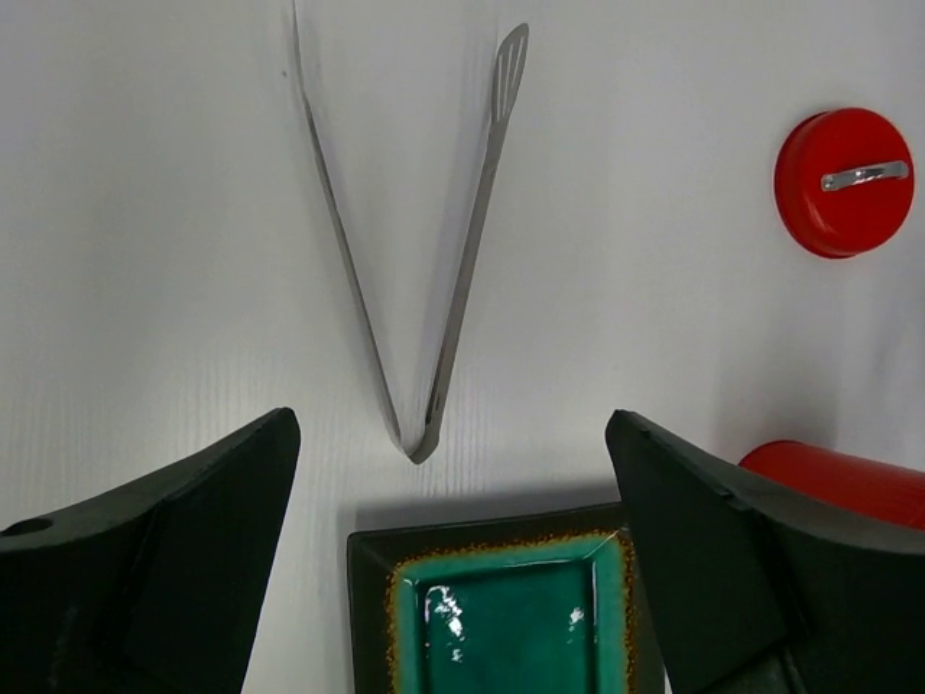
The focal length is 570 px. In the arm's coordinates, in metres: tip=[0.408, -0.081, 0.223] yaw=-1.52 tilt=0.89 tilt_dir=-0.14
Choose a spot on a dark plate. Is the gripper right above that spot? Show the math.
Dark plate: at (528, 603)
Where the gripper would land: (382, 381)
Gap right in the image ≈ 0.097 m
Gap up in the image ≈ -0.146 m
Image right, in the arm's axes = (cos(yaw), sin(yaw)) = (cos(-1.52), sin(-1.52)) = (0.051, -0.999)
Image up, in the arm's axes = (-sin(yaw), cos(yaw)) = (0.999, 0.051)
Move = gap right * image right + gap up * image up = 0.097 * (0.051, -0.999) + (-0.146) * (0.999, 0.051) = (-0.141, -0.104) m
Goal = tip + move = (0.408, -0.081) + (-0.141, -0.104) = (0.267, -0.185) m
Length of the move = sqrt((-0.141)^2 + (-0.104)^2) = 0.175 m
Lined up (within 0.02 m)? 0.175 >= 0.02, so no
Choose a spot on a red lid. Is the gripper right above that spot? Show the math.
Red lid: at (843, 174)
Where the gripper would land: (382, 381)
Gap right in the image ≈ 0.317 m
Gap up in the image ≈ 0.148 m
Image right, in the arm's axes = (cos(yaw), sin(yaw)) = (cos(-1.52), sin(-1.52)) = (0.051, -0.999)
Image up, in the arm's axes = (-sin(yaw), cos(yaw)) = (0.999, 0.051)
Move = gap right * image right + gap up * image up = 0.317 * (0.051, -0.999) + 0.148 * (0.999, 0.051) = (0.164, -0.309) m
Goal = tip + move = (0.408, -0.081) + (0.164, -0.309) = (0.572, -0.390) m
Length of the move = sqrt(0.164^2 + (-0.309)^2) = 0.350 m
Lined up (within 0.02 m)? 0.350 >= 0.02, so no
